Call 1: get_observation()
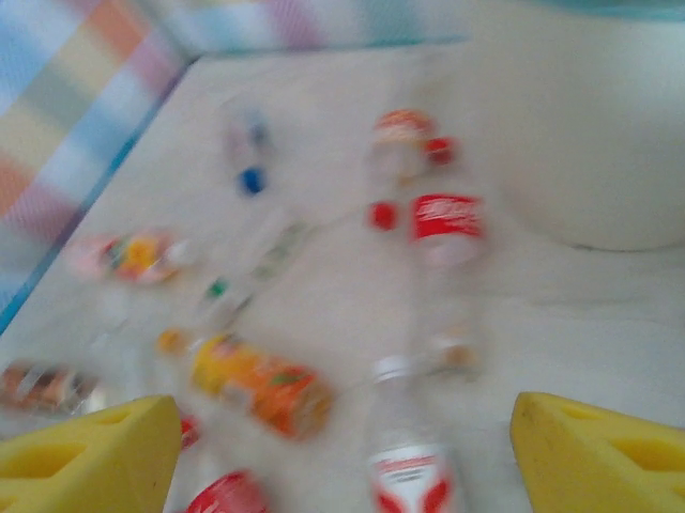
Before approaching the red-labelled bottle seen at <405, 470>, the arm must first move 44 millimetres to the right and 183 millimetres down.
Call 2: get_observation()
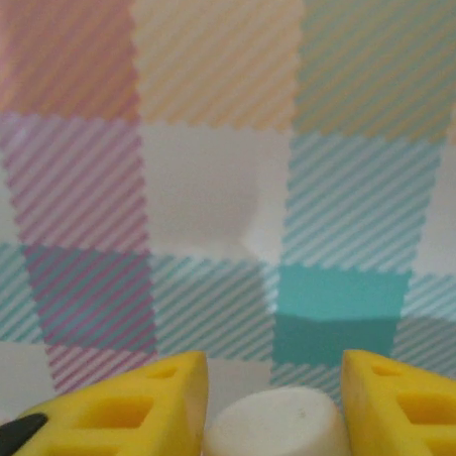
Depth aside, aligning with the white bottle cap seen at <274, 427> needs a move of 0 millimetres to the right and 5 millimetres down.
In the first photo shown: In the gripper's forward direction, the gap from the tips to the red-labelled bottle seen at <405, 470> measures 124 millimetres.
